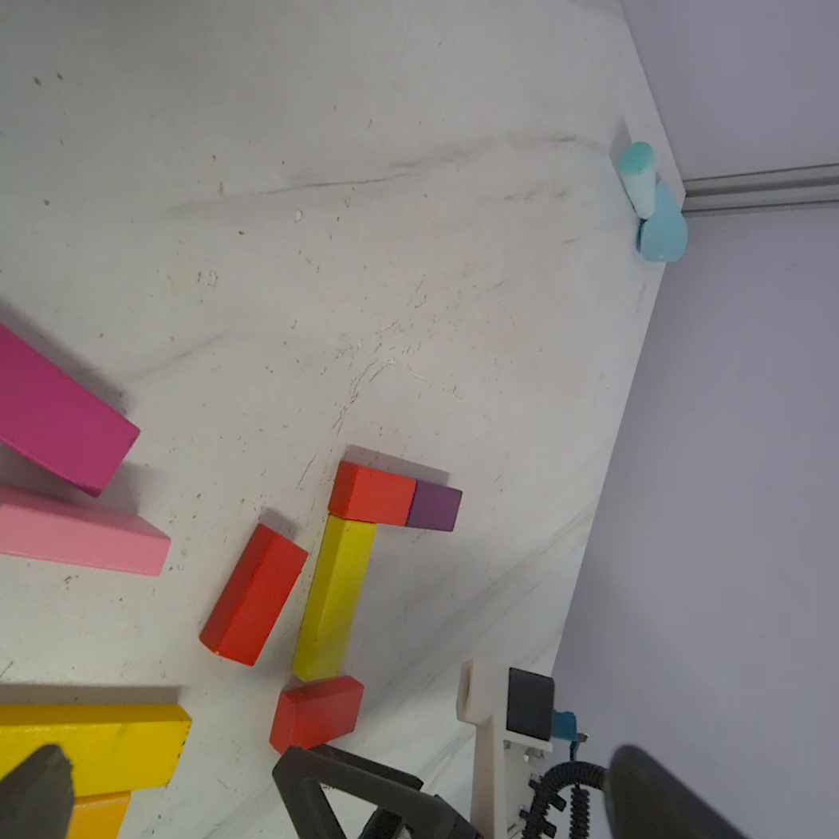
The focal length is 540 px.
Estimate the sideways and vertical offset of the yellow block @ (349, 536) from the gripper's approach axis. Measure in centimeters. Right 0.3 cm and down 8.0 cm
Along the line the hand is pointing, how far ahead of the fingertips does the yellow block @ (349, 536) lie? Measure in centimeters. 19.4 cm
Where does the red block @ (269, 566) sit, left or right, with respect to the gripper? Left
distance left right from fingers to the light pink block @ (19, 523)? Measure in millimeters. Left 100 mm
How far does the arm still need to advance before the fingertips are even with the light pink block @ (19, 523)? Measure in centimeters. 7.8 cm
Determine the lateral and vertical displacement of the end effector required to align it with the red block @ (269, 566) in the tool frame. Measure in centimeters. Left 3.7 cm and down 7.0 cm
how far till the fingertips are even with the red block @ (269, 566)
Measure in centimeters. 15.4 cm
